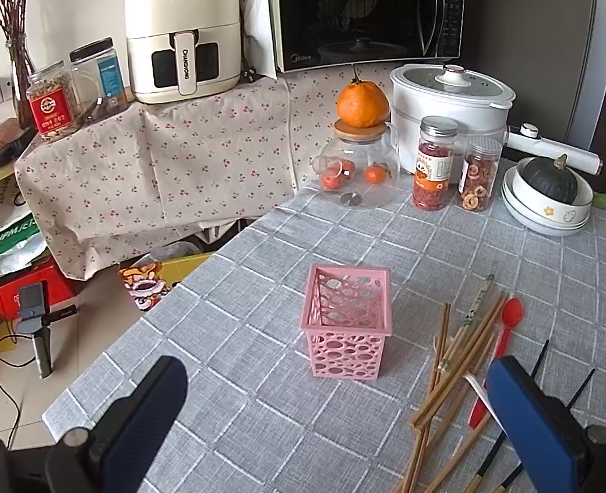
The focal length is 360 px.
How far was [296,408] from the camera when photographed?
339mm

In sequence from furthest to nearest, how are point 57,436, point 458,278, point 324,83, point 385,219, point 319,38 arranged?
point 324,83 > point 319,38 > point 385,219 > point 458,278 > point 57,436

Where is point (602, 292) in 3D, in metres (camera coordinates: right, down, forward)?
(0.448, 0.066, 0.396)

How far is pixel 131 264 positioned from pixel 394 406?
2.011 feet

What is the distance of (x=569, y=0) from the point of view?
0.499 meters

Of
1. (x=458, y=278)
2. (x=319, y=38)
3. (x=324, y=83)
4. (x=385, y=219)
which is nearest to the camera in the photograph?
(x=458, y=278)

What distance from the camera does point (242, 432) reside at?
320 mm

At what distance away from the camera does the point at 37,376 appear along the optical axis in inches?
24.91

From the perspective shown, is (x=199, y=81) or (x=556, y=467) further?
(x=199, y=81)

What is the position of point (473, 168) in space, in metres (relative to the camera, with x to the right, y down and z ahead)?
(0.271, -0.128, 0.521)

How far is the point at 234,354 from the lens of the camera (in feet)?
1.287

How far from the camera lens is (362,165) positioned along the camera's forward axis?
0.616 meters

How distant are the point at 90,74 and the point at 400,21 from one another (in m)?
0.639

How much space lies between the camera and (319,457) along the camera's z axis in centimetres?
29.7

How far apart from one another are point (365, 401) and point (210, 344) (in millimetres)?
190

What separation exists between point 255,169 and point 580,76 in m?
0.790

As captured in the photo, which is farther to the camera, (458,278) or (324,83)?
(324,83)

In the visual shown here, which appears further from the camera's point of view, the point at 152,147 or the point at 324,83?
the point at 324,83

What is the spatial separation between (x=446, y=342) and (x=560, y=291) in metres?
0.214

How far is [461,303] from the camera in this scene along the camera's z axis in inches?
16.61

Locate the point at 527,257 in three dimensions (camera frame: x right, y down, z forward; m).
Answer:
(0.338, 0.015, 0.467)

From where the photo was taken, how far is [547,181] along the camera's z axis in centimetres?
45.7

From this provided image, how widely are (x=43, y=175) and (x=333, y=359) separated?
651 mm
